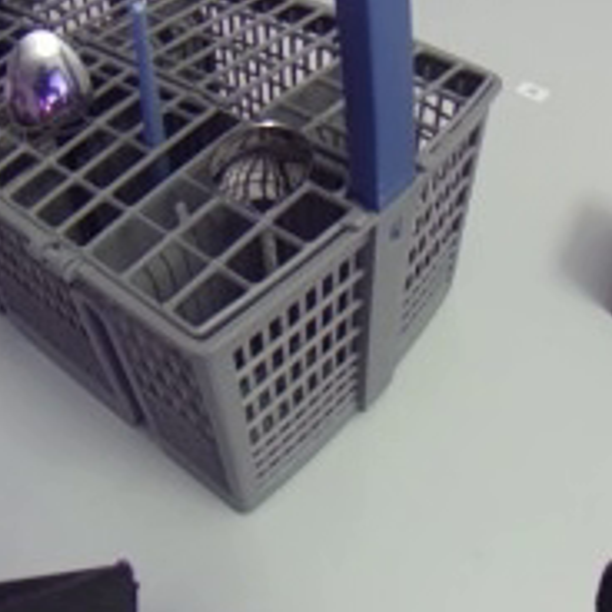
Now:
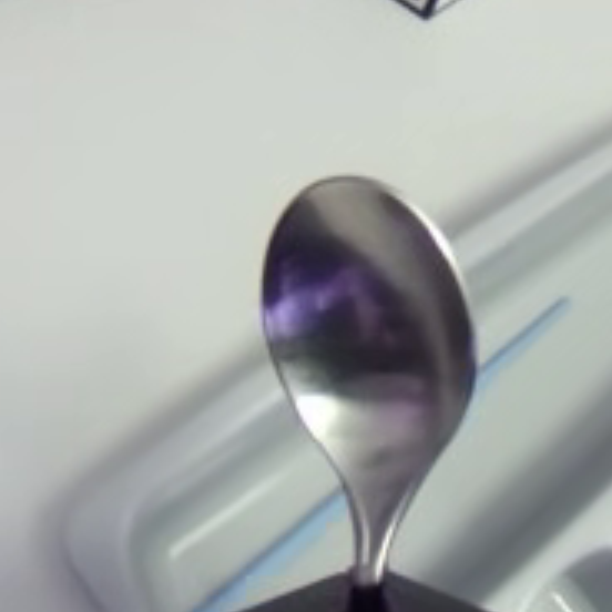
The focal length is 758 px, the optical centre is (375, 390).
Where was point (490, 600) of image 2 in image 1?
out of view
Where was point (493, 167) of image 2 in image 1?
out of view
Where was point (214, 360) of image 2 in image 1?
out of view
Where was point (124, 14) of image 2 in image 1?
[468, 469]
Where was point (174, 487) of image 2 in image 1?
out of view
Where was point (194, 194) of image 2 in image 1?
out of view
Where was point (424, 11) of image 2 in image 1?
out of view
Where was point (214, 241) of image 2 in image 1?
out of view
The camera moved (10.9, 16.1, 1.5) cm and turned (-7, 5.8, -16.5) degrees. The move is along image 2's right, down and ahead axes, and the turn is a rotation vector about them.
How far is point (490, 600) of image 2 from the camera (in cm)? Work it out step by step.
Same point in image 1: out of view, so can't triangulate
Estimated depth: about 18.7 cm
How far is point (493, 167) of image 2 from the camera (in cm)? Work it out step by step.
Same point in image 1: out of view, so can't triangulate
Estimated depth: about 30.0 cm
